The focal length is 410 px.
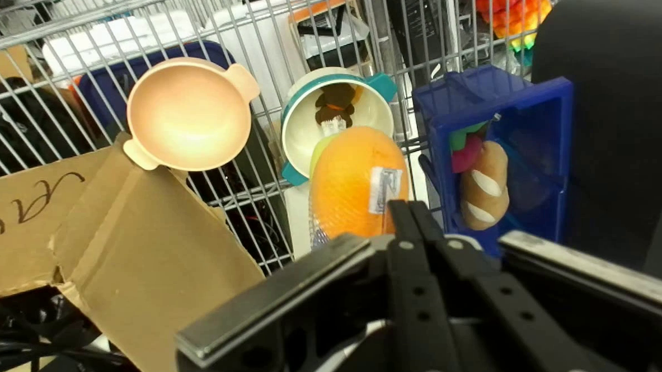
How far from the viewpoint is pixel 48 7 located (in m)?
0.950

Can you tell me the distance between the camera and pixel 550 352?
74 millimetres

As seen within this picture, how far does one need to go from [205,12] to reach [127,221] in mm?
732

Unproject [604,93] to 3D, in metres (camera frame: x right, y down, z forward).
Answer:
(0.260, -0.089, 0.387)

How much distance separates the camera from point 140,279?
37.6 cm

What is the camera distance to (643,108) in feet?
1.112

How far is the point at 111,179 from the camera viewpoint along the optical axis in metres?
0.391

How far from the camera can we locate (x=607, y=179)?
37.7 cm

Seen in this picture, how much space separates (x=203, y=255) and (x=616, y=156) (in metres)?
0.436

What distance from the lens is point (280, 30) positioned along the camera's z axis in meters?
0.810

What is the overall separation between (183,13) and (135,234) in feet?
1.857

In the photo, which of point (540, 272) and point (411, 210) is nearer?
point (540, 272)

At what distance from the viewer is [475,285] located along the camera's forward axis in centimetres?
10.0

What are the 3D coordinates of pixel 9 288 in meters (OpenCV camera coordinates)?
(-0.229, 0.073, 0.297)

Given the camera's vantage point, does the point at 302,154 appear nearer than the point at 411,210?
No

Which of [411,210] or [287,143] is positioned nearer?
[411,210]

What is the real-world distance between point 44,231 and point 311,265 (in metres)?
0.332
